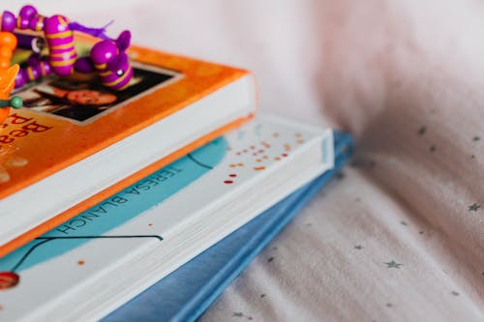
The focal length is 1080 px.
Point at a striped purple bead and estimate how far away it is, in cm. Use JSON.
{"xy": [60, 44], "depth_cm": 42.3}
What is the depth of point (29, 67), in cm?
43.3
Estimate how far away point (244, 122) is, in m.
0.443
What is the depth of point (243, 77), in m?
0.434
